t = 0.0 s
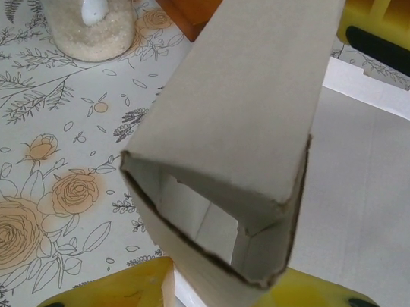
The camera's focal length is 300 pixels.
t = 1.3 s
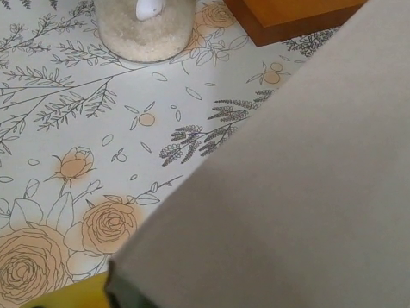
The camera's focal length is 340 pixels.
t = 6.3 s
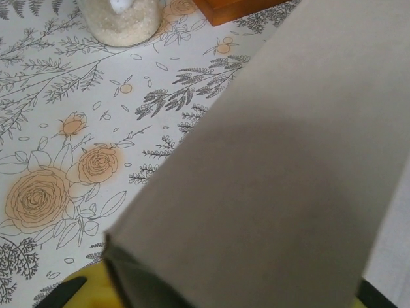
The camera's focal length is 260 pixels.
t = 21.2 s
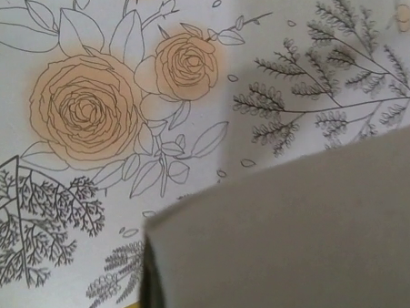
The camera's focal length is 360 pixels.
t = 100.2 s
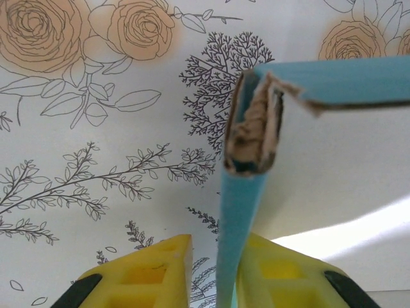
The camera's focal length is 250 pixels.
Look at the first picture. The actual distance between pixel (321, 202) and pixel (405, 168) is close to 7.6 cm.
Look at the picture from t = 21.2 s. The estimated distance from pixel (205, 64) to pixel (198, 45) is 0.8 cm.
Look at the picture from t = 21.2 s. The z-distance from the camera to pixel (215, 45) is 14.5 cm.
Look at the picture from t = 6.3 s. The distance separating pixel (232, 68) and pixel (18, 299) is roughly 20.8 cm.
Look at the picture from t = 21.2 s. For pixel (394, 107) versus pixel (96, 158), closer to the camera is pixel (96, 158).
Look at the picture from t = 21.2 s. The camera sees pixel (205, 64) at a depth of 14.5 cm.
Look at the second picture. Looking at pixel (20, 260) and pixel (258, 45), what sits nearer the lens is pixel (20, 260).
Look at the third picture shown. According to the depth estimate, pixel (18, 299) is 13.9 cm from the camera.
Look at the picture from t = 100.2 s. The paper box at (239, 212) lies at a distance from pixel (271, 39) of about 8.5 cm.
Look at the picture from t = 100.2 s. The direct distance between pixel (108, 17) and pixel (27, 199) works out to 8.5 cm.
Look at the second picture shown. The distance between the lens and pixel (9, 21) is 21.8 cm.
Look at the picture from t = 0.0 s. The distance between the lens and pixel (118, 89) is 21.8 cm.
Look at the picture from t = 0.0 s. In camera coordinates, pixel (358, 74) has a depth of 23.8 cm.
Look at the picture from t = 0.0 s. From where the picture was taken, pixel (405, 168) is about 21.7 cm away.
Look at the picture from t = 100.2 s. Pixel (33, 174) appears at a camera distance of 10.6 cm.
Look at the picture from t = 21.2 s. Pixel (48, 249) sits 13.0 cm from the camera.
